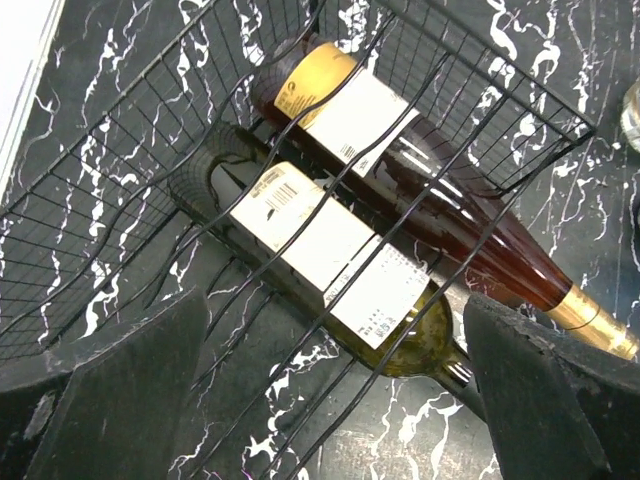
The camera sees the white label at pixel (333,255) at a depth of 26.2 cm.
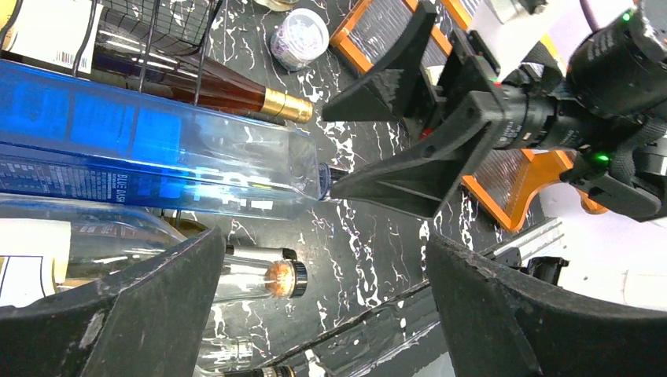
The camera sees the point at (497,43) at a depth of 20.7 cm.
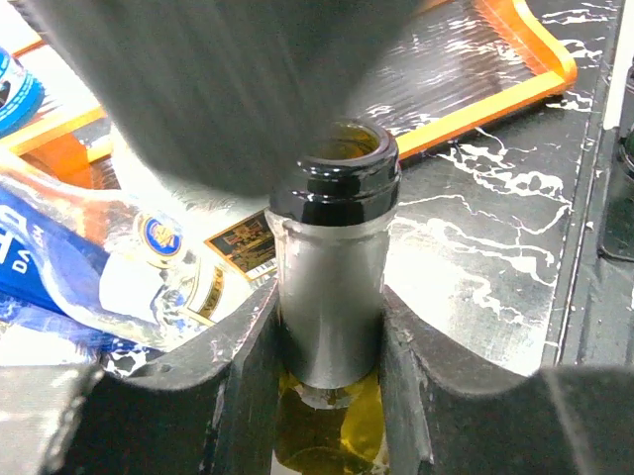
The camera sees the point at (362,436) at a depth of 12.5 cm.
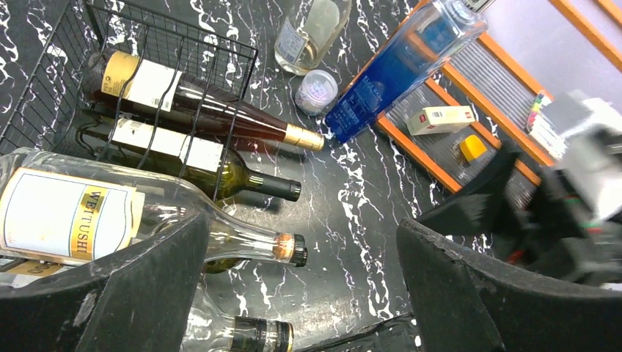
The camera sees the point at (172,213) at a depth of 27.2 cm.
